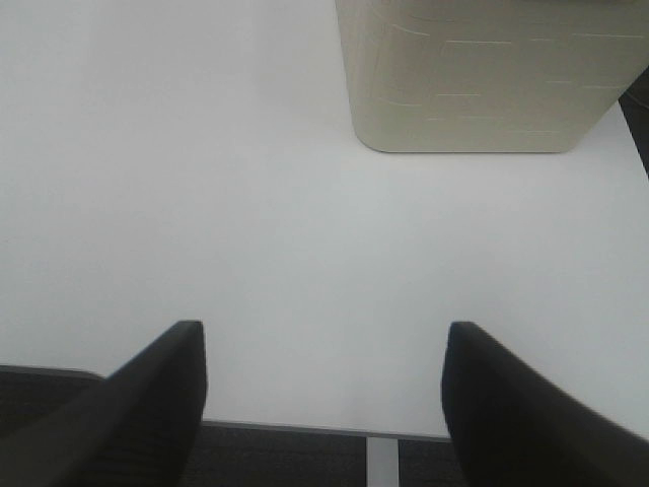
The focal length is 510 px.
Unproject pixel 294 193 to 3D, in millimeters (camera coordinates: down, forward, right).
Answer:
(-25, 385, -23)

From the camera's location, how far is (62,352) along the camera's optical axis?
0.310 meters

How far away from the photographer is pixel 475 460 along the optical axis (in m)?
0.102

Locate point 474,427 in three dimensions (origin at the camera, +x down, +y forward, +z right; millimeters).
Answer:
(40, 101, 30)

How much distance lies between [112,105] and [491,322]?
1.088 feet

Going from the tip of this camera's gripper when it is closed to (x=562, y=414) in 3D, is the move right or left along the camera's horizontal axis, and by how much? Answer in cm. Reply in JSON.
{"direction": "right", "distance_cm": 3.7}

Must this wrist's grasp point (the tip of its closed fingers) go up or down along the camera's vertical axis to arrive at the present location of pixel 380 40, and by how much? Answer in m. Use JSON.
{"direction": "up", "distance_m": 0.140}

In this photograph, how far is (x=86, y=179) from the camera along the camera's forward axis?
37.2 cm

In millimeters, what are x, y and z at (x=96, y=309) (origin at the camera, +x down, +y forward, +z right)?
(53, 326, -145)

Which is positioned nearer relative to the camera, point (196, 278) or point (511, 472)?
point (511, 472)

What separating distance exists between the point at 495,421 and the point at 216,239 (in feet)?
0.947

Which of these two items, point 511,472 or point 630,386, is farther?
point 630,386

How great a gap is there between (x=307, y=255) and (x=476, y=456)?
0.263m

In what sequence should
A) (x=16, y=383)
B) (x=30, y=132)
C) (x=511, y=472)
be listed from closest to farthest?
(x=511, y=472) < (x=16, y=383) < (x=30, y=132)

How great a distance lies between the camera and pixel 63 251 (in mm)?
344

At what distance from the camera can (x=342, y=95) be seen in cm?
44.2

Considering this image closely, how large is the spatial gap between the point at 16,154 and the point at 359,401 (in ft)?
0.989

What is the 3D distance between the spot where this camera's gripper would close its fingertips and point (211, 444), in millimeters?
204

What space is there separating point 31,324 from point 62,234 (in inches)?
2.50

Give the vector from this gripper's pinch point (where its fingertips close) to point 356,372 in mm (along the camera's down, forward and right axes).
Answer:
(61, 198, 20)

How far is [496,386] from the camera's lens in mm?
91

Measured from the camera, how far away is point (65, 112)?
0.401m

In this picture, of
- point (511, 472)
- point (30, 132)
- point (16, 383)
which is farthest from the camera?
point (30, 132)

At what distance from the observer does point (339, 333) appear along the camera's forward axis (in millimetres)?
331

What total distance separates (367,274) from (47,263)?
0.702ft

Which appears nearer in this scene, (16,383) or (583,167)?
(16,383)

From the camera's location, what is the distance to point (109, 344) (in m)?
0.315
